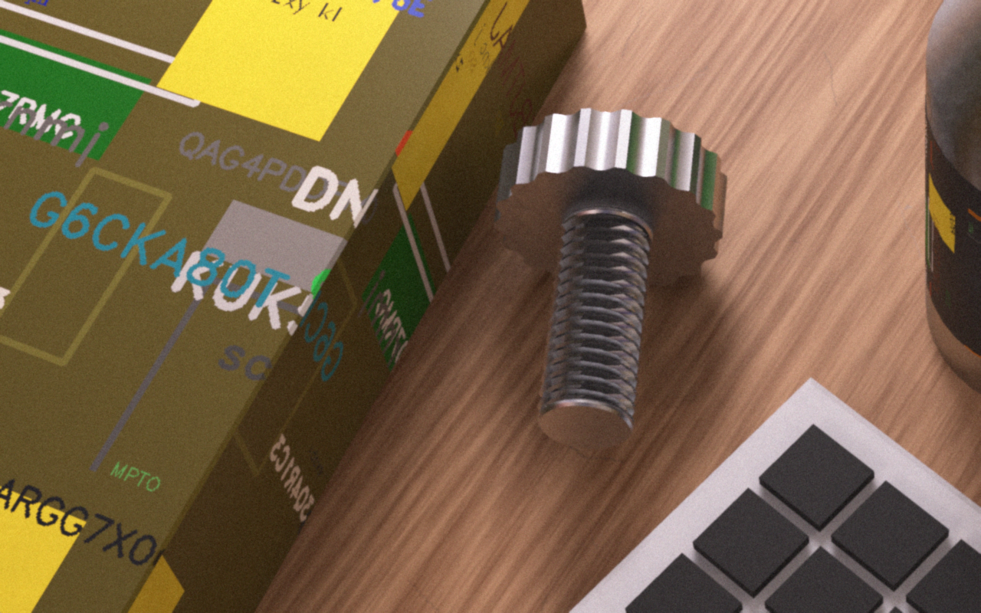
The camera sees the bolt at (605, 250) at a depth of 49.4 cm.
Measured from the camera, the point at (2, 445) is 46.9 cm away.
Of the point at (782, 44) and the point at (86, 333), the more remote from the camera is the point at (782, 44).
In this image, the depth of the point at (781, 100) is roughly 54.6 cm.
The Euclidean distance from the bolt at (605, 250) to the point at (782, 44) measures 8.9 cm.
